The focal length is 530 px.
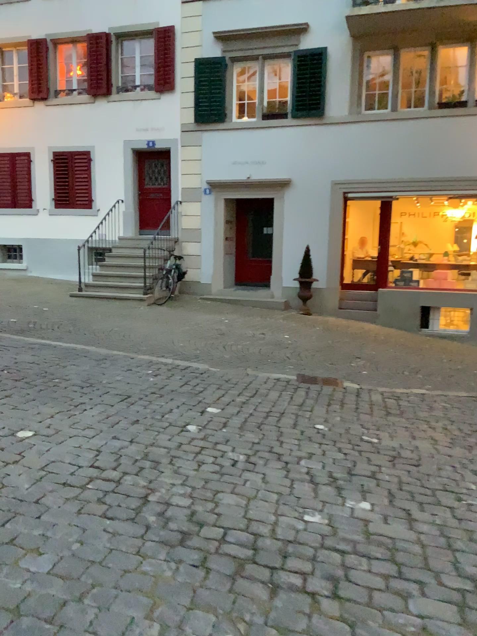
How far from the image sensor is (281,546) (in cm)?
243

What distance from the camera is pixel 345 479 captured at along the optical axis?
3.30 metres

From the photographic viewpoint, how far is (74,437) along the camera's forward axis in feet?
11.6

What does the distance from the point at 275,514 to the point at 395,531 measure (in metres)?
0.61

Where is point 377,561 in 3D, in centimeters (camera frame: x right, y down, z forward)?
(63, 113, 237)

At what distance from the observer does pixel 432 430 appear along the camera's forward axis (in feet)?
14.9

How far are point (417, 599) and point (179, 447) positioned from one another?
6.04ft

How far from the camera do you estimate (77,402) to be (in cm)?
432

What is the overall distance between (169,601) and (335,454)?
6.60 ft

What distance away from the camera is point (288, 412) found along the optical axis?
466 cm

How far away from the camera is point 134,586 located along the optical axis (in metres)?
2.03

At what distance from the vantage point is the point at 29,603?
1893 millimetres

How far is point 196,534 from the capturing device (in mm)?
2459

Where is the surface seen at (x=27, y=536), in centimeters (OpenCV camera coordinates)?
(-92, 99, 231)

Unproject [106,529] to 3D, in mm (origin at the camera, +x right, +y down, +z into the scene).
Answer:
(-601, 1004, 2422)
